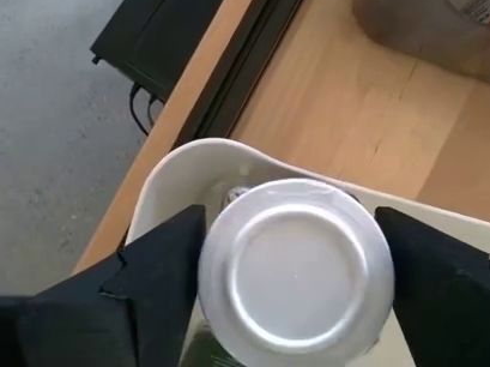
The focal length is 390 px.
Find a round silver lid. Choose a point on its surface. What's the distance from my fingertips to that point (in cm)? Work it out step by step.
Where the fingertips would meet: pixel (288, 222), depth ≈ 11.0 cm
Round silver lid: pixel (295, 265), depth ≈ 8.4 cm
Ahead = object depth − fingertip depth = 8.4 − 11.0 = -2.6 cm
Right of the fingertips ≈ -0.1 cm
Down from the fingertips ≈ 0.5 cm
Distance = √(ahead² + right² + down²) = √((-2.6)² + (-0.1)² + 0.5²) = 2.6 cm
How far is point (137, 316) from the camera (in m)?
0.06
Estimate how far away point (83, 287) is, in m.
0.06
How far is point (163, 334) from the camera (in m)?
0.07
